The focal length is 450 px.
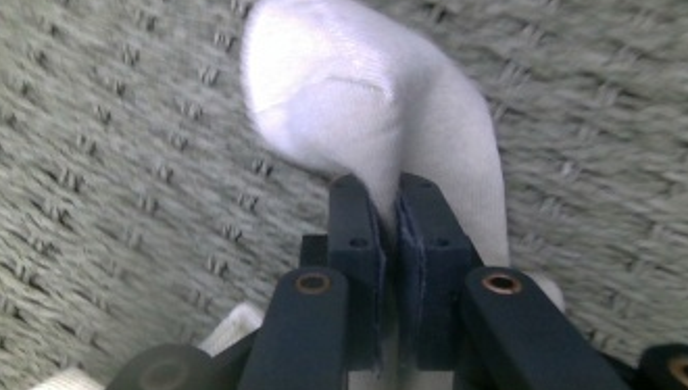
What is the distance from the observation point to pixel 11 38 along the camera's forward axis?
0.443 feet

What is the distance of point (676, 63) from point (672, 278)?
55 mm

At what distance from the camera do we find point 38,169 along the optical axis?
133mm

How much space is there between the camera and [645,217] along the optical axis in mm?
117

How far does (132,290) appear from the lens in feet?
0.425

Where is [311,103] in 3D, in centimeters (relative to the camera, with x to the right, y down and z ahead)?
(-0.7, -2.0, 9.9)

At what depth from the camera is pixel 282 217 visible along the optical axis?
0.413 ft

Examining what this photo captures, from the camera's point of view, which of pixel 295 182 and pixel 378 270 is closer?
pixel 378 270

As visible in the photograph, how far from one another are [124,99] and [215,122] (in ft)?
0.096

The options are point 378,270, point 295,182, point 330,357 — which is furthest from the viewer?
point 295,182

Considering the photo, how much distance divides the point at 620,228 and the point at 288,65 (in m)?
0.094

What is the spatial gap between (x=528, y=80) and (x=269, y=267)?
86mm

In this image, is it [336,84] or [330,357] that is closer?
[330,357]

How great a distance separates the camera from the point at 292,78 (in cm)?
10.1

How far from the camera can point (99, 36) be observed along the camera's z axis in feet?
0.434

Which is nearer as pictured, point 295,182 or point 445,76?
point 445,76

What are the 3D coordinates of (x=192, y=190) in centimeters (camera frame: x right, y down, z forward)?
(-4.3, -0.1, 12.8)

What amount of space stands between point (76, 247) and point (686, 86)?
0.173 metres

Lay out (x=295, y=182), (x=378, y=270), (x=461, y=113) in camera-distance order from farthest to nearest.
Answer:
(x=295, y=182)
(x=461, y=113)
(x=378, y=270)

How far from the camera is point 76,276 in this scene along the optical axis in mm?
131

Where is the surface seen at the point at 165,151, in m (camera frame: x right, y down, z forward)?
(-0.051, -0.013, 0.129)

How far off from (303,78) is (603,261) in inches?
3.52

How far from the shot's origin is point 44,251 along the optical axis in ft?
0.435
